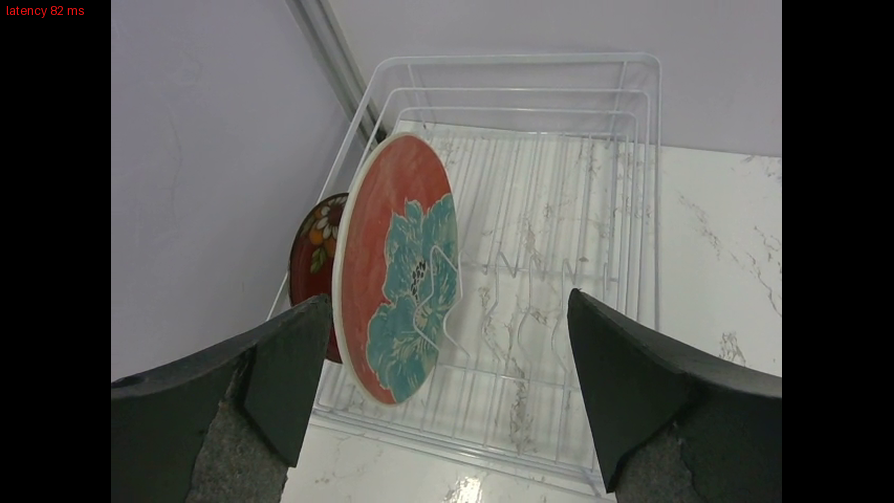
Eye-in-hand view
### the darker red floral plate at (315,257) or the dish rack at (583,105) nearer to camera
darker red floral plate

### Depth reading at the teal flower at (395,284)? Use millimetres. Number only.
345

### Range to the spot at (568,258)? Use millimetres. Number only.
448

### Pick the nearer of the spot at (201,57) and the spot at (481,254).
spot at (201,57)

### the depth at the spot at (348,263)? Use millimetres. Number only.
262

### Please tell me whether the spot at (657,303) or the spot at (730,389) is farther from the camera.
spot at (657,303)

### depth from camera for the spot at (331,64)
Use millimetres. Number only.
512

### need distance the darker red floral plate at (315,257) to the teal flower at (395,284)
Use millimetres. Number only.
78

